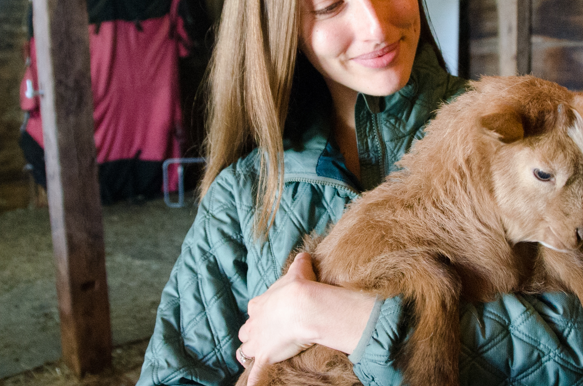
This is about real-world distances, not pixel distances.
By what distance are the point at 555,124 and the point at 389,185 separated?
0.37 m

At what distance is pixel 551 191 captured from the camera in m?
1.32

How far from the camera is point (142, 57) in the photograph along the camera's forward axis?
7.72 m

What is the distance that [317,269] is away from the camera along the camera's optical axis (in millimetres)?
1475

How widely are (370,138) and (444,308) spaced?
488 millimetres

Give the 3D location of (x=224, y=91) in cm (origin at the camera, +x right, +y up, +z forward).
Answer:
(-16, 24, 163)

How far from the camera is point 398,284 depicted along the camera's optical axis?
4.26 feet

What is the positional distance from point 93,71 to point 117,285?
287 cm

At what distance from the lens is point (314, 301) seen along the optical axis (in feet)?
4.25

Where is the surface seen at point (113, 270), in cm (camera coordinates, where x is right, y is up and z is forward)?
(-152, -65, 618)

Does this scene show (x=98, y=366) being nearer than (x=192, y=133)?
Yes

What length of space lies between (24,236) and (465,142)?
675cm

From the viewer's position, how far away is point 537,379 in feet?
3.96

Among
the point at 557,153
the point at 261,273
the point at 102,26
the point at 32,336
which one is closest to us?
the point at 557,153

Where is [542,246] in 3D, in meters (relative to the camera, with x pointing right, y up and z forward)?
(0.54, -0.12, 1.46)

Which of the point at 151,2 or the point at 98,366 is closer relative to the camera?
the point at 98,366

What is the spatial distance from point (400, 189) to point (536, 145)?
0.99 ft

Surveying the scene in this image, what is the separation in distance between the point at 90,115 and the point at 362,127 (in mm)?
2676

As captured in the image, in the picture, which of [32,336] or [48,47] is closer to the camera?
[48,47]

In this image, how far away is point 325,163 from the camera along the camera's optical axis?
5.08 feet

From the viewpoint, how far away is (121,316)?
519cm

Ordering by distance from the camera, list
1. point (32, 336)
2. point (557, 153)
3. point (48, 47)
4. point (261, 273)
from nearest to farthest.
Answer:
1. point (557, 153)
2. point (261, 273)
3. point (48, 47)
4. point (32, 336)

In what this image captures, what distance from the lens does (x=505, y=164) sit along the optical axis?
1369mm
